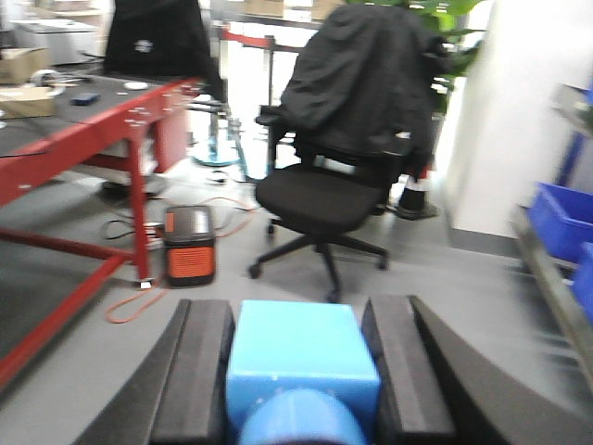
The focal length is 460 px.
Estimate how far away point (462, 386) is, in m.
0.074
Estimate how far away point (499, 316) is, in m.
1.912
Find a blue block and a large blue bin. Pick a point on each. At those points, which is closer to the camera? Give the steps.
Blue block: pixel (291, 345), depth ~ 9.3 cm
Large blue bin: pixel (561, 212), depth ~ 167.3 cm
Depths: 9.3 < 167.3
Closer: blue block
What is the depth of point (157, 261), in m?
2.077
